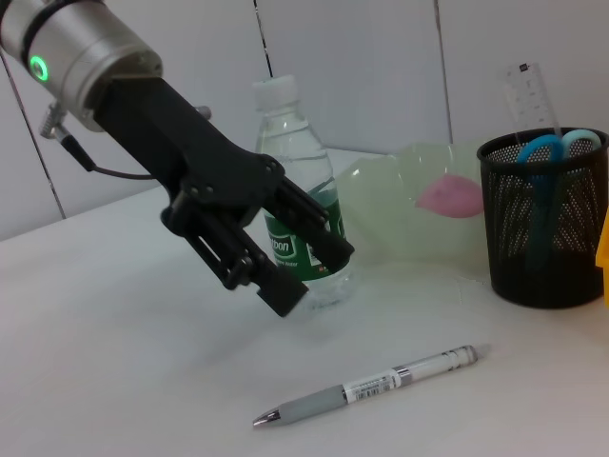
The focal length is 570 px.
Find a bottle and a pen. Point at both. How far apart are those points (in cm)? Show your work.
Bottle: pixel (286, 138), depth ≈ 41.3 cm
Pen: pixel (341, 395), depth ≈ 33.5 cm
Difference across the image ≈ 16.5 cm
Depth difference = 41.3 - 33.5 = 7.8 cm
Straight-line distance = √(difference across the image² + depth difference²) = √(16.5² + 7.8²) = 18.3 cm
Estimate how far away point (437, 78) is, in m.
0.719
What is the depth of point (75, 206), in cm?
88.1
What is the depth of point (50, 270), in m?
0.653
